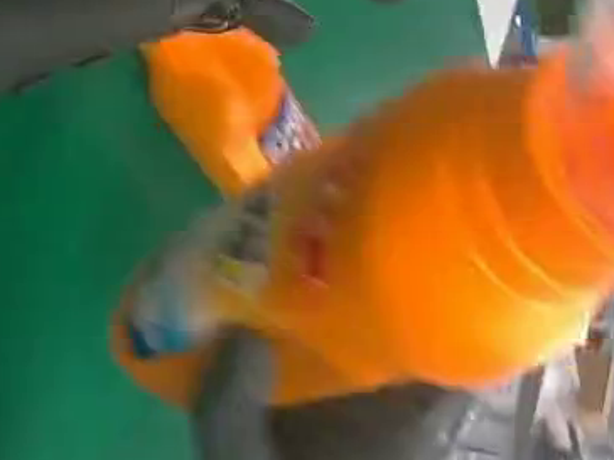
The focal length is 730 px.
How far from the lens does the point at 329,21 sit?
2.121 feet

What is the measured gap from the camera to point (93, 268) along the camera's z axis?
1.407 ft

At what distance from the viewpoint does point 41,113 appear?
38.5 centimetres

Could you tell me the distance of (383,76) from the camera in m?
0.764

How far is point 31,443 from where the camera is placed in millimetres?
402

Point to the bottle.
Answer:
[479, 230]
